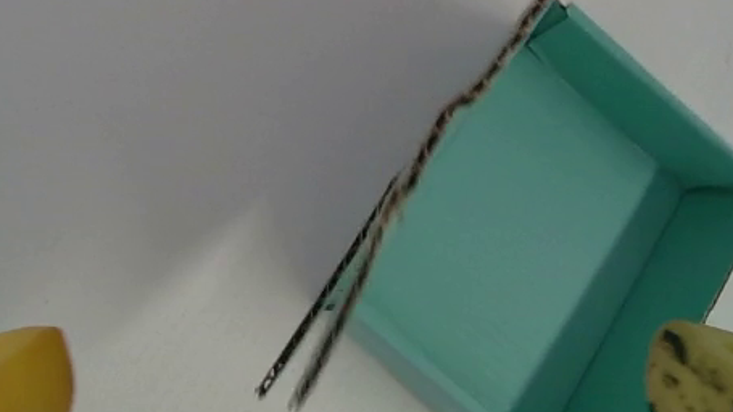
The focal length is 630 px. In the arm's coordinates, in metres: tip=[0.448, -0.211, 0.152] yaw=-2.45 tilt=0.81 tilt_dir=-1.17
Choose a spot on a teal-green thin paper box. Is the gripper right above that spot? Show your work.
Teal-green thin paper box: at (579, 216)
Where the gripper would land: (251, 339)
Error right in the image: about 0.137 m
Error up in the image: about 0.048 m
Image right, in the arm's axes = (cos(yaw), sin(yaw)) = (cos(-2.45), sin(-2.45)) = (-0.770, -0.638)
Image up, in the arm's axes = (-sin(yaw), cos(yaw)) = (0.638, -0.770)
Move = error right * image right + error up * image up = 0.137 * (-0.770, -0.638) + 0.048 * (0.638, -0.770) = (-0.075, -0.124) m
Target = tip + move = (0.448, -0.211) + (-0.075, -0.124) = (0.373, -0.335) m
Length of the move = sqrt((-0.075)^2 + (-0.124)^2) = 0.145 m
Lined up (within 0.02 m)? 0.145 >= 0.02, so no
